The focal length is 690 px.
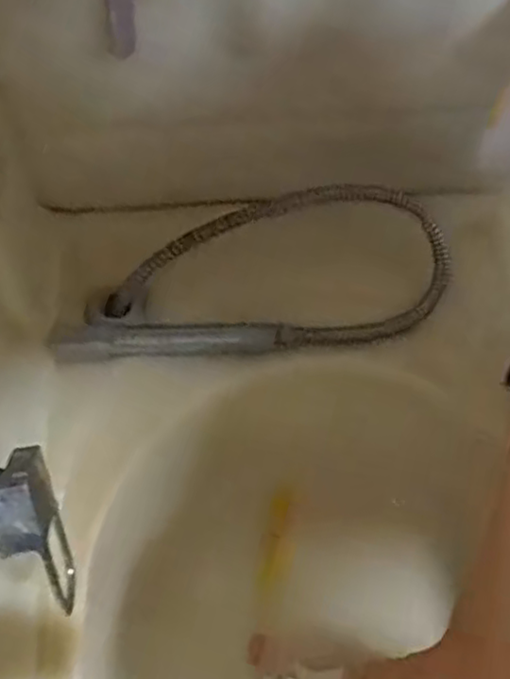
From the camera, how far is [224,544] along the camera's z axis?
0.600 meters

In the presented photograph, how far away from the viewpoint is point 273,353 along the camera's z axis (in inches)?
21.72

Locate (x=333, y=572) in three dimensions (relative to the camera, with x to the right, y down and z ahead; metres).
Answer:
(0.068, 0.200, 0.606)

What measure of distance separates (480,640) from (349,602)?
264 millimetres

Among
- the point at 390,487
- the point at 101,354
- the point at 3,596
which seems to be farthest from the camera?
the point at 390,487

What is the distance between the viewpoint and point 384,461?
58.5 centimetres

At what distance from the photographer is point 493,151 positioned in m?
0.527

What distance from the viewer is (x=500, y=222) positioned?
65.4 cm

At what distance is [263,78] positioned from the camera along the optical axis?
51.7 cm

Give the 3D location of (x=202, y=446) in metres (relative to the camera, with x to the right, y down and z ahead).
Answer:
(-0.044, 0.089, 0.581)

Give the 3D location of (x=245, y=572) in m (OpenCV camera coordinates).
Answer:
(-0.009, 0.198, 0.603)

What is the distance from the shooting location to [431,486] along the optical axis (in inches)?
23.06

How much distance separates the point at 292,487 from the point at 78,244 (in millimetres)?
281

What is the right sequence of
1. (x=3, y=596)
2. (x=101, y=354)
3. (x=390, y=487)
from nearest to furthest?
(x=3, y=596) < (x=101, y=354) < (x=390, y=487)

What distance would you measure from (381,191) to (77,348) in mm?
278

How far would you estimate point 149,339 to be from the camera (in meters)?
0.535

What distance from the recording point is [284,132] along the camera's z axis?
56.9cm

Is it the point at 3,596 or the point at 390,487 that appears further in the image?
the point at 390,487

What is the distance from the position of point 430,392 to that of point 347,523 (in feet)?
0.448

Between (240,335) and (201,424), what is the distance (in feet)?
0.284

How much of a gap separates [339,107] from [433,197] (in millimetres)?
145

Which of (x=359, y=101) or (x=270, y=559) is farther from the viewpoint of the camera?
(x=270, y=559)

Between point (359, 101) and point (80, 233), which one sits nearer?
point (359, 101)
